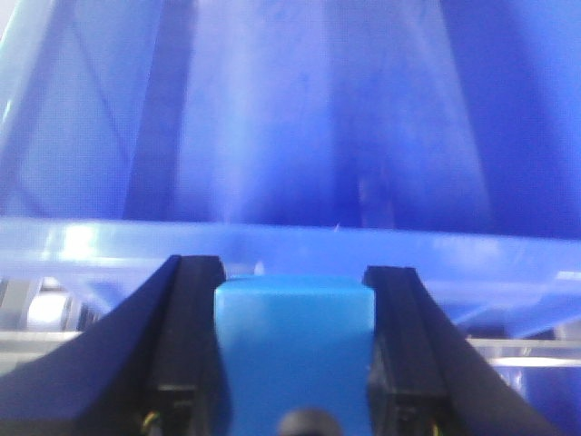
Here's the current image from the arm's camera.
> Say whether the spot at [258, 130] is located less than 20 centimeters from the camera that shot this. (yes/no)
No.
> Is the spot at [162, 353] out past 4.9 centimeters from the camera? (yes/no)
Yes.
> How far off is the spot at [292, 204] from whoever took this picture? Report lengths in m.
0.369 meters.
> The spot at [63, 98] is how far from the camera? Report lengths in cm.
23.1 centimeters.
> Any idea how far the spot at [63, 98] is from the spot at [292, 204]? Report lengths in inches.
7.6 inches.
